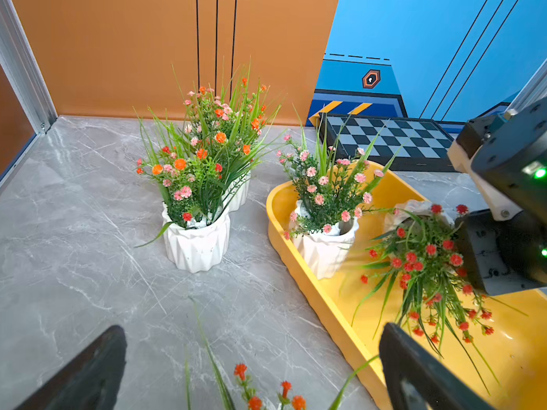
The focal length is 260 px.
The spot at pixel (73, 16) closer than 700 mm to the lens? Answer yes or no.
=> Yes.
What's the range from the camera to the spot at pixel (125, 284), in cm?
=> Its depth is about 32.6 cm.
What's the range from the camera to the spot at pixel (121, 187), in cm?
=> 42.3 cm, roughly.
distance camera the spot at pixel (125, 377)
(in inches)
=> The depth is 10.5 in.
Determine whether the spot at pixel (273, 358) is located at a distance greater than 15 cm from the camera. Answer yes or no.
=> Yes.
